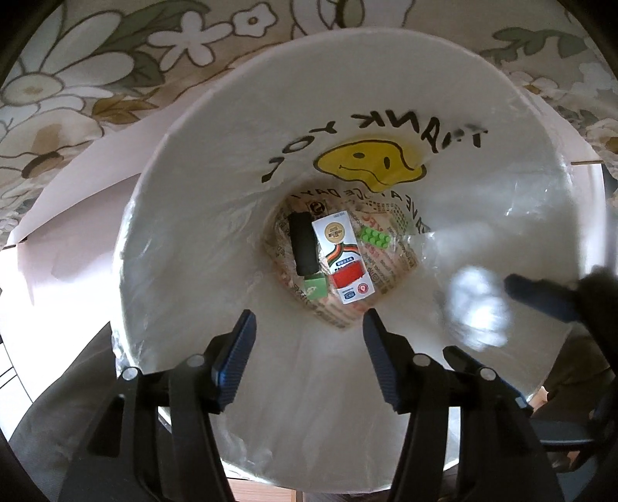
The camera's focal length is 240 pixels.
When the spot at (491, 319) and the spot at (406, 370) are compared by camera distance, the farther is the spot at (491, 319).
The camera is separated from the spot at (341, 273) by 31.0 centimetres.
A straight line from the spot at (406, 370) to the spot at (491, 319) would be 14.4 centimetres long.
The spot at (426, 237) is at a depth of 24.2 centimetres.
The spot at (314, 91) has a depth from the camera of 8.6 centimetres.
